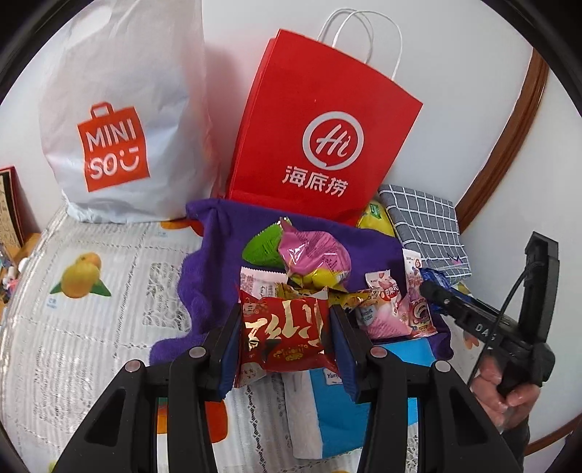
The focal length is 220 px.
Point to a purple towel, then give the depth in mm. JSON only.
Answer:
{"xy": [211, 262], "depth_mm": 223}

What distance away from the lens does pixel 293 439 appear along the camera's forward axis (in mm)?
139

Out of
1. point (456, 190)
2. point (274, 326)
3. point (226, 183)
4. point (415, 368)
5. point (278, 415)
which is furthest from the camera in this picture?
point (456, 190)

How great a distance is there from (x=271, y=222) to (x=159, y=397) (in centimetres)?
27.2

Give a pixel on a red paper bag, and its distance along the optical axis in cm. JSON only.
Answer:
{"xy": [320, 138], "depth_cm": 25.5}

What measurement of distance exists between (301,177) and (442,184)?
1.520 feet

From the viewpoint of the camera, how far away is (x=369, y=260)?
35.5 cm

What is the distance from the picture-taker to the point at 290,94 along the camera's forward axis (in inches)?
8.11

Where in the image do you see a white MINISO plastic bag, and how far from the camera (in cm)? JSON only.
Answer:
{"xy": [120, 120], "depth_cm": 14.8}

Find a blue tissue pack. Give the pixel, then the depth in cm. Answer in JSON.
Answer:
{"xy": [349, 411], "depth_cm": 12.5}

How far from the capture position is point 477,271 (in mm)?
526

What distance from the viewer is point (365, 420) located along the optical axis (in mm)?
121

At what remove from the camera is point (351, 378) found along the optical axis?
2.80 inches

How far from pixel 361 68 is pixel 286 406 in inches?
14.41

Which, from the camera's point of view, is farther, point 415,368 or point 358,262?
point 358,262

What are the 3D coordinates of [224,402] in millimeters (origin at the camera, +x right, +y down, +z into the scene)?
(-53, 126, 152)

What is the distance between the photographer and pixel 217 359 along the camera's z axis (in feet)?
0.236

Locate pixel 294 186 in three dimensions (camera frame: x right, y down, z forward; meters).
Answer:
(0.009, -0.093, 0.304)

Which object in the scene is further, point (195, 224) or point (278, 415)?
point (195, 224)

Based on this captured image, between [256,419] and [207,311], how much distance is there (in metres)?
0.104

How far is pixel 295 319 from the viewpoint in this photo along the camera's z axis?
10.5 centimetres
